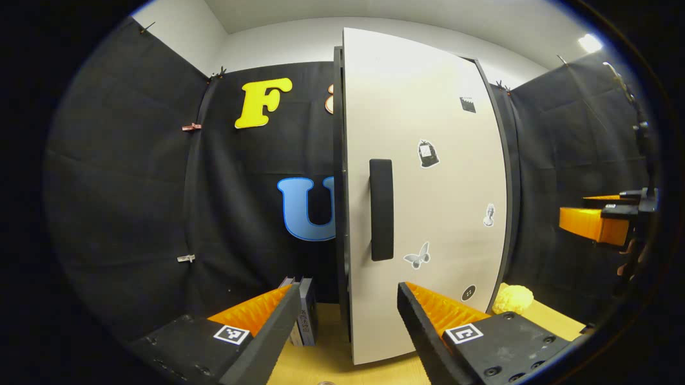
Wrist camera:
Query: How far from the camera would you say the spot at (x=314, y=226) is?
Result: 865 mm
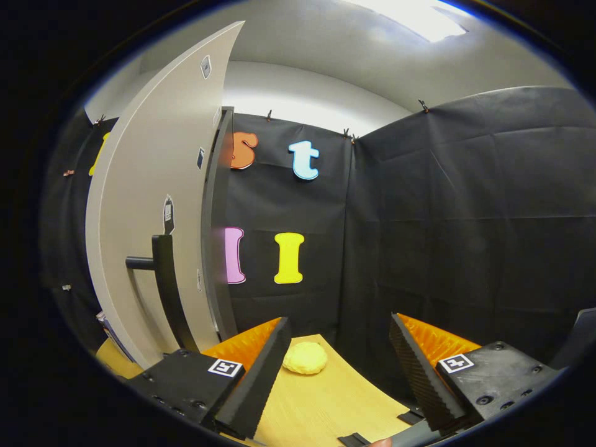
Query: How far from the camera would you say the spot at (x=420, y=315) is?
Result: 409 mm
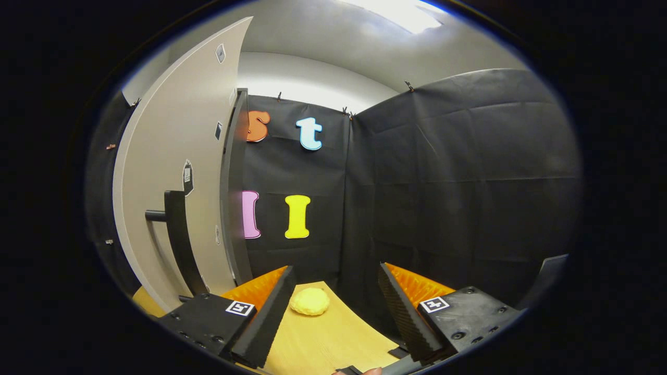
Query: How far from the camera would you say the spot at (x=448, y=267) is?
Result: 341 mm
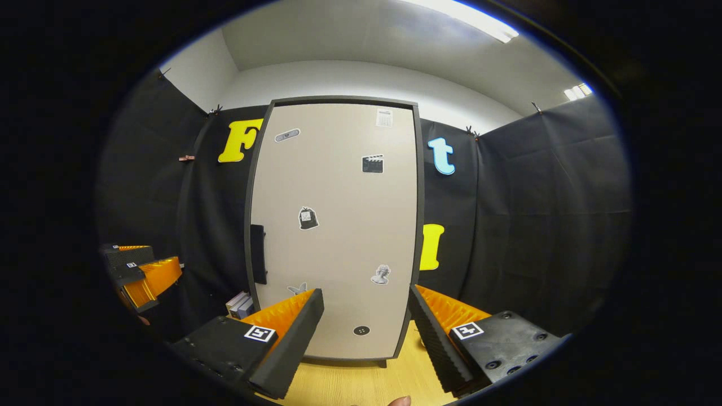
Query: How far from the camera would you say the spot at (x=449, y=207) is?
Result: 782 mm
